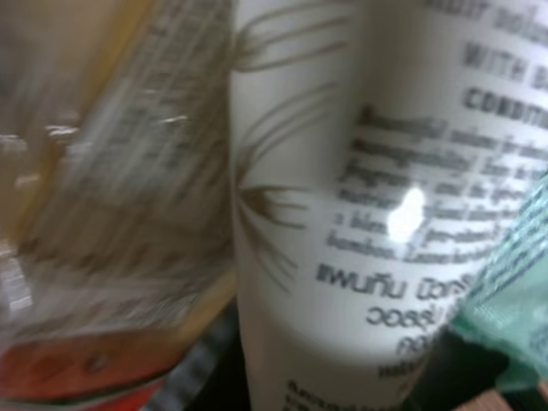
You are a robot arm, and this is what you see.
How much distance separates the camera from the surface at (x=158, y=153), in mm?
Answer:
Roughly 106 mm.
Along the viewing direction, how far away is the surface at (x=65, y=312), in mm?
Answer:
Roughly 112 mm.
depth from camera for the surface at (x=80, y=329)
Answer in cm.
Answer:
Roughly 11.6 cm.
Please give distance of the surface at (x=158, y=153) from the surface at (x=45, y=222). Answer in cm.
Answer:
Roughly 3.5 cm.
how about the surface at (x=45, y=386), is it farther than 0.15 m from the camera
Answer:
No.
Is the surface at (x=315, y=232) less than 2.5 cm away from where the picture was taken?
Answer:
No.
